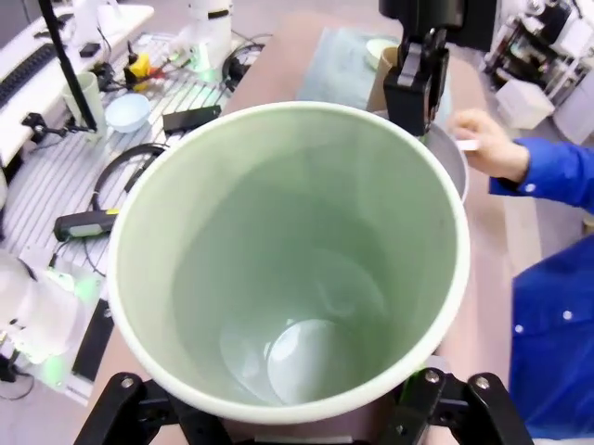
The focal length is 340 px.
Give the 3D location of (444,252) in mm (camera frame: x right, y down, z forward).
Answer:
(40, 6, 88)

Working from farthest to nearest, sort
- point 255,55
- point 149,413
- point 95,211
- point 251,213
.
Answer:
1. point 255,55
2. point 95,211
3. point 251,213
4. point 149,413

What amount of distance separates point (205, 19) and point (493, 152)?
0.75 m

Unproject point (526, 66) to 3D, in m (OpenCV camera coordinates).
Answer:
(1.910, -1.397, 2.157)

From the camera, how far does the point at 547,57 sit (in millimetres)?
2068

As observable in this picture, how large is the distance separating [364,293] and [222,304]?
0.07 meters

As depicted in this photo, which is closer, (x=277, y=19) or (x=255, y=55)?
(x=255, y=55)

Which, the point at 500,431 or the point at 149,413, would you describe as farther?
the point at 149,413

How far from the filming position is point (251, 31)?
222.6 centimetres

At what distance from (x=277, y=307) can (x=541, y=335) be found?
0.49 m

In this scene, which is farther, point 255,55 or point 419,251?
point 255,55

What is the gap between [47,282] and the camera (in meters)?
0.44

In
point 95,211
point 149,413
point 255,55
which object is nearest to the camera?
point 149,413

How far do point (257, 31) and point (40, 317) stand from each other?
2467mm

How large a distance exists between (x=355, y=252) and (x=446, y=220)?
6.8 cm

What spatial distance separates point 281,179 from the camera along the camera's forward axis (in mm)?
131

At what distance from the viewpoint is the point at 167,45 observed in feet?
2.92

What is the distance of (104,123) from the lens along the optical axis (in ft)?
2.28

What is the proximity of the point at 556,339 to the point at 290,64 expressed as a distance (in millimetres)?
761

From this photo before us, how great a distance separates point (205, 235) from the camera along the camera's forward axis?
128 millimetres

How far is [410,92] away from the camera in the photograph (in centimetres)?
18.5

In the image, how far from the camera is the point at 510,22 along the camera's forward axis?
2.05m

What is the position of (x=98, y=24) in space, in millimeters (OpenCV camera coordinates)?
(-626, -639, 767)
